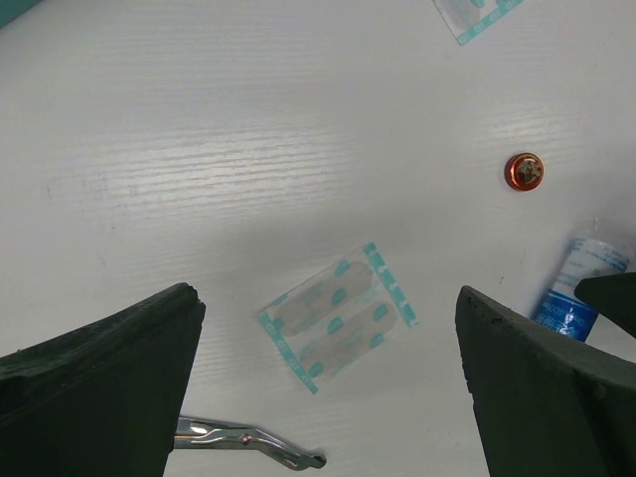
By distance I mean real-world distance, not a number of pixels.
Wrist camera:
measured distance pixel (522, 332) to pixel (340, 331): 19.4 cm
farther from camera (pixel (522, 332) vs pixel (256, 65)): pixel (256, 65)
range to pixel (144, 134): 25.9 cm
pixel (609, 444) vs pixel (340, 331) nearer: pixel (609, 444)
pixel (363, 377) depth estimate: 28.7 cm
pixel (340, 52) depth from viewpoint: 27.1 cm
dist pixel (609, 444) to pixel (363, 377): 23.6 cm
estimated 3D distance, pixel (144, 134) to pixel (340, 52): 13.0 cm
